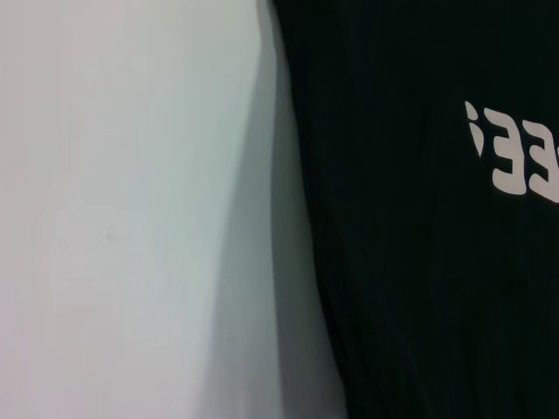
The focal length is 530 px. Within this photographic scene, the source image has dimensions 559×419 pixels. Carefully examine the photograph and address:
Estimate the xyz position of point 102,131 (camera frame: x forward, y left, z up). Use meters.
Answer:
(0.183, 0.059, 0.028)

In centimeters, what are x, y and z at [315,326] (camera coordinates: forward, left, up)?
(21.5, -1.7, -4.6)

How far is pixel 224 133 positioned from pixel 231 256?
0.163ft

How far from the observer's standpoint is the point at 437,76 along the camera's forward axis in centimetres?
29.7

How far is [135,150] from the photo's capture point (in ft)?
0.62

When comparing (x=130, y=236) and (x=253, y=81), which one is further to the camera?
(x=253, y=81)

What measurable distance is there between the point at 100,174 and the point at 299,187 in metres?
0.09

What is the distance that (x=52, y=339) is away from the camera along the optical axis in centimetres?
15.8

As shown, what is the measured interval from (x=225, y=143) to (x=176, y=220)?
0.04 m

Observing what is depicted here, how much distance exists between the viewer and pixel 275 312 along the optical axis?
205 millimetres

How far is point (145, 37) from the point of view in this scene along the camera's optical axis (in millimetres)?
203

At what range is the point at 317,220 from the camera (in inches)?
8.82

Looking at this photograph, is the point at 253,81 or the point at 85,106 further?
the point at 253,81

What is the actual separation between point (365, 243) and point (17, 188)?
0.13 meters

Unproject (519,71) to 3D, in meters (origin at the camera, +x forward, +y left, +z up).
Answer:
(0.351, -0.160, 0.092)

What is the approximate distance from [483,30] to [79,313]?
0.30m

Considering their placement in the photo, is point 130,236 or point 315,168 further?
point 315,168

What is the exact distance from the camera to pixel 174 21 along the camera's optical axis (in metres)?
0.21

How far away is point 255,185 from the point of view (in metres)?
0.21

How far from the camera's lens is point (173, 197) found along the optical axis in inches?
7.57

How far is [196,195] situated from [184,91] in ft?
0.14
